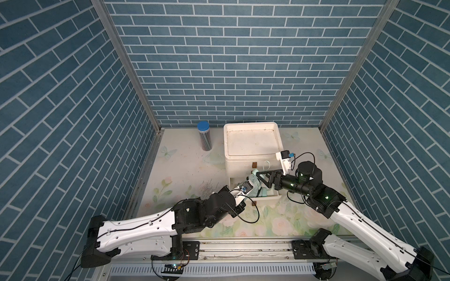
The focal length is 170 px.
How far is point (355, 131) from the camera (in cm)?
94.1
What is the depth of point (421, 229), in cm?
61.9
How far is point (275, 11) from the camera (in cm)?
74.2
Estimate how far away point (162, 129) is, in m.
1.25
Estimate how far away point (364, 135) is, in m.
0.88
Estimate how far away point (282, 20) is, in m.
0.77
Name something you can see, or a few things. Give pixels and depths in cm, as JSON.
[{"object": "metal base rail", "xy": [211, 251], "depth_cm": 76.7}, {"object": "blue lid pencil tube", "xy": [203, 127], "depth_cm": 96.1}, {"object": "white slotted cable duct", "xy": [305, 268], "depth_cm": 71.7}]
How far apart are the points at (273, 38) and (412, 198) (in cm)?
87.5
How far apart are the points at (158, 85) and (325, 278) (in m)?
1.24
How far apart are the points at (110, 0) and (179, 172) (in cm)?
84.1
